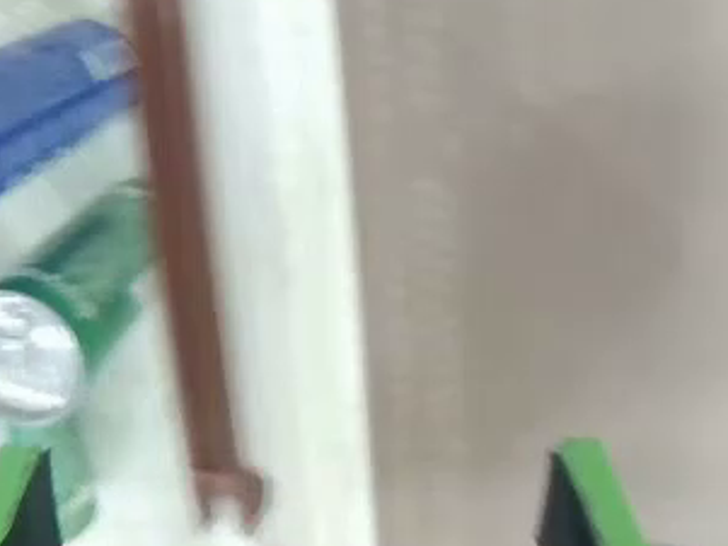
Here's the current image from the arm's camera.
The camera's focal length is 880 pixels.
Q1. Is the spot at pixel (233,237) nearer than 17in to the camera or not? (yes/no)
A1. Yes.

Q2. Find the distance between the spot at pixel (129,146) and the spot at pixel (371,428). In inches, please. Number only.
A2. 7.1

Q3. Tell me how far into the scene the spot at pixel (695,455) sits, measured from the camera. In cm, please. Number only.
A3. 41.7

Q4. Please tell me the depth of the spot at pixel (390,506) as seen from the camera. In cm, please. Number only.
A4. 44.8

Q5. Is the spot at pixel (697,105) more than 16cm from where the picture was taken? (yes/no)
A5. Yes.

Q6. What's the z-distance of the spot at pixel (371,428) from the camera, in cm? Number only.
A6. 43.0

